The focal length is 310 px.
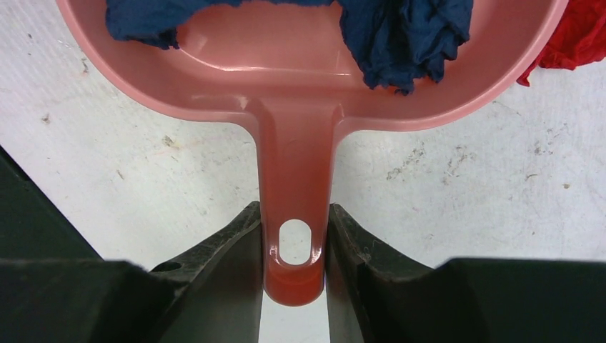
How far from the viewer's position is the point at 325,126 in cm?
10.8

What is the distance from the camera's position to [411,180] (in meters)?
0.21

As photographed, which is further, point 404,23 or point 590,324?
point 404,23

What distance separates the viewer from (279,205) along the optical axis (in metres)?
0.12

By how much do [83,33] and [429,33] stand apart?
10.4 centimetres

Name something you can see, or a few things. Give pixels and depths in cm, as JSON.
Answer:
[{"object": "dark blue scrap", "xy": [407, 36], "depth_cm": 9.5}, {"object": "red scrap", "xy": [572, 36], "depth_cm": 14.9}]

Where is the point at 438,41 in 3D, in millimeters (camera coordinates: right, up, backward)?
(43, 40, -96)

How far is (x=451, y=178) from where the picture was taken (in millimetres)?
206

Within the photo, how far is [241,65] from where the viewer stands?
0.12 m

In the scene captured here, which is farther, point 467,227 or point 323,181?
point 467,227

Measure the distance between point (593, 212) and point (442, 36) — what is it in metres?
0.22

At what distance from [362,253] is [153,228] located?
18.5 cm

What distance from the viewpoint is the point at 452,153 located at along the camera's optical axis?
19.7cm

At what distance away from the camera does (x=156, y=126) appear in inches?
7.20

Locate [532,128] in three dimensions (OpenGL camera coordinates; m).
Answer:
(0.142, 0.026, -0.189)

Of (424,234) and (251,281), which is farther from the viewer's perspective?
(424,234)

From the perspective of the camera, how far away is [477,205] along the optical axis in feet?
0.71

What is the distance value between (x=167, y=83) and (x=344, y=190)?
132 mm
